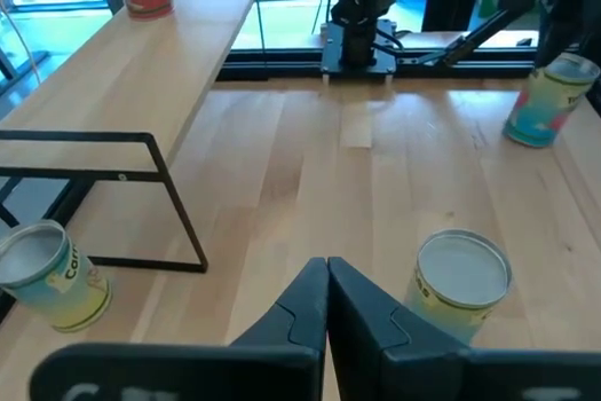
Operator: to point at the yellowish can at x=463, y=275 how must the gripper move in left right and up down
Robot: 12 cm right and 9 cm down in the end effector's frame.
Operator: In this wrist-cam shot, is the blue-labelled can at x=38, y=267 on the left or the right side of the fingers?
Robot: I'd say left.
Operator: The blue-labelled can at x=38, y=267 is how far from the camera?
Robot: 32 cm or so.
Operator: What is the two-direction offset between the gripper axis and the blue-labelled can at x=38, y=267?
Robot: Aligning the claw with the blue-labelled can at x=38, y=267 in the tool frame takes 23 cm left and 10 cm down.
